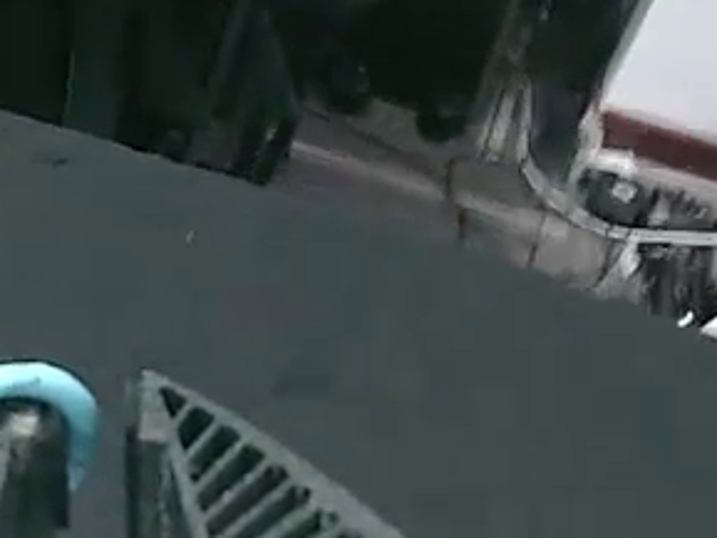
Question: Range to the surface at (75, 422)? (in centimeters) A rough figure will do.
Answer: 13 centimeters

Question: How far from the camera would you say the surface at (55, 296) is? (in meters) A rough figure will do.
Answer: 0.34 meters

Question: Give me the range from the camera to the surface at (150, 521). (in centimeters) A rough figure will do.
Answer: 12 centimeters

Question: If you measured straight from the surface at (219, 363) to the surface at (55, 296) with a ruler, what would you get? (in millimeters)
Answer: 56 millimeters

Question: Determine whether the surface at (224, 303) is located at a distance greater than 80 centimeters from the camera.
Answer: no

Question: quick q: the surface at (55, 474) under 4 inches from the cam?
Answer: no

